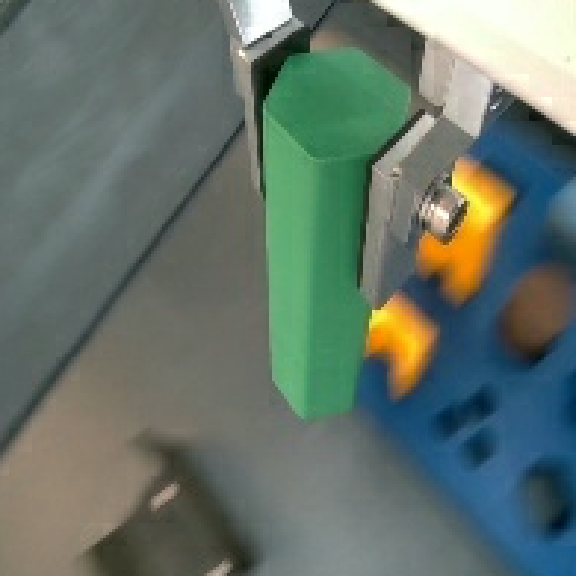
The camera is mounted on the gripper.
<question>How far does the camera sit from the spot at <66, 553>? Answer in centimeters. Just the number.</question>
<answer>45.8</answer>
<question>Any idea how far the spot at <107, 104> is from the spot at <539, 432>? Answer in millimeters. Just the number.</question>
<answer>469</answer>
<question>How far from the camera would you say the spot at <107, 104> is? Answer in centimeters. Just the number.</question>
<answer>49.5</answer>
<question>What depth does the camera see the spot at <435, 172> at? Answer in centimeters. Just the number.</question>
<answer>10.3</answer>
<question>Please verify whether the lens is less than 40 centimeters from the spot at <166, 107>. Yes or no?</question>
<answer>No</answer>
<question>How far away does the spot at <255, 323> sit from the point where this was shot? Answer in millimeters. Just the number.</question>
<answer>475</answer>
